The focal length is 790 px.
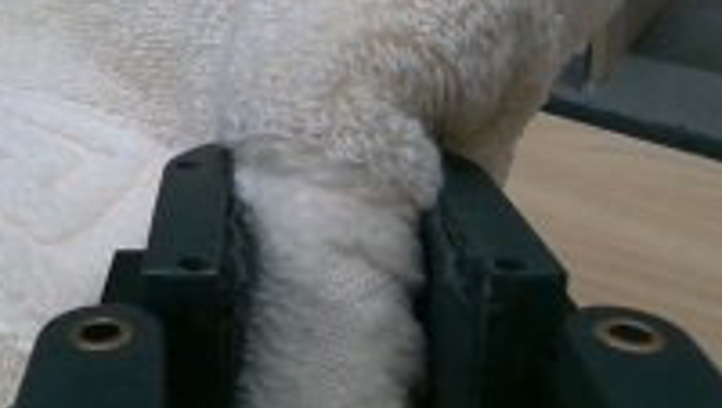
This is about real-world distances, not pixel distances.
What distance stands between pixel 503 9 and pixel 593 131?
1.382ft

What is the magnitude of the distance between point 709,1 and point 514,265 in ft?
6.13

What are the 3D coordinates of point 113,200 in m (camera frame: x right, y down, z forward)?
(-0.032, 0.000, 0.097)

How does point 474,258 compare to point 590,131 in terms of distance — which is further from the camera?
point 590,131

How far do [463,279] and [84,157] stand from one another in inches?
2.27

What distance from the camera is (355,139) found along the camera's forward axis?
88 millimetres

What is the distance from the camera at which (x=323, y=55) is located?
8.9cm

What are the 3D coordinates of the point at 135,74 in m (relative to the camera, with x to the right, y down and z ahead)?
(-0.035, -0.020, 0.117)

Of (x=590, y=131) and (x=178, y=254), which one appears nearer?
(x=178, y=254)

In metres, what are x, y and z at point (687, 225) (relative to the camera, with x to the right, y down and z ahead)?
(0.165, 0.010, 0.432)

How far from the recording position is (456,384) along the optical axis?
0.08 meters

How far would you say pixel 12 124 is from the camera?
11.7 cm

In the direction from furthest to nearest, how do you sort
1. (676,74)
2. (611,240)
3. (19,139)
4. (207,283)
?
1. (676,74)
2. (611,240)
3. (19,139)
4. (207,283)

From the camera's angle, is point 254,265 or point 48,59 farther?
point 48,59

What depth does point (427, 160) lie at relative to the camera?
3.61 inches

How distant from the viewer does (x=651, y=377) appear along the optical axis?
0.07 meters

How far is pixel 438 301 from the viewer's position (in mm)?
86

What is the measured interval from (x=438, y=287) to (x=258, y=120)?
0.091ft

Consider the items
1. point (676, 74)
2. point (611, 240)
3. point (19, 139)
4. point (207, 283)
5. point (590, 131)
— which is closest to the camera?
point (207, 283)

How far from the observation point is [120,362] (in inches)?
2.52

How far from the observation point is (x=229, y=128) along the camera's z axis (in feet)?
0.31

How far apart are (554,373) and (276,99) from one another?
4.1 cm
